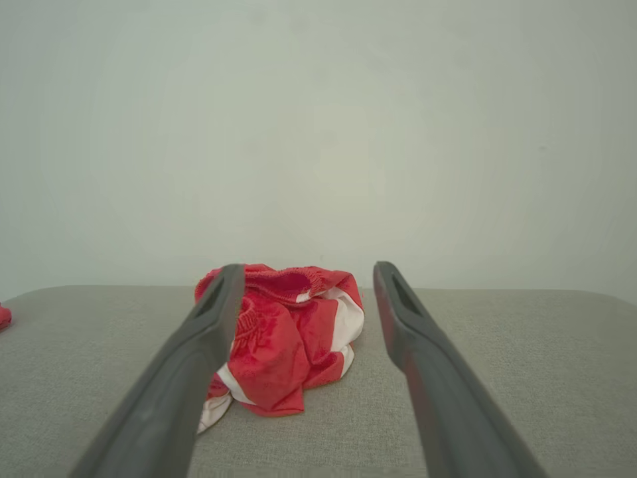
In this picture, how far from the camera is the gathered waistband at (286, 276)? Reply in plain English.
The camera sees the gathered waistband at (286, 276) at a depth of 32.0 cm.
Distance to the surface at (382, 230) exceeds distance to the surface at (90, 421) by how much? Reply in plain English.
The depth offset of the surface at (382, 230) relative to the surface at (90, 421) is 37.2 cm.
Please report the distance between the lens and the surface at (3, 225). Reply in plain English.
The camera sees the surface at (3, 225) at a depth of 81.9 cm.
Range to the surface at (628, 383)? Reply in plain English.
In camera coordinates, the surface at (628, 383) has a depth of 28.1 cm.
Quick one: depth of the surface at (578, 78)? Reply in plain English.
Judging by eye, the surface at (578, 78) is 53.3 cm from the camera.
Give me the range from the camera to the surface at (125, 97). Reply in plain English.
The z-distance from the camera to the surface at (125, 97) is 67.6 cm.
how far away is the surface at (556, 16) from the camera in this shot
Reply in plain English.
Judging by eye, the surface at (556, 16) is 51.9 cm from the camera.
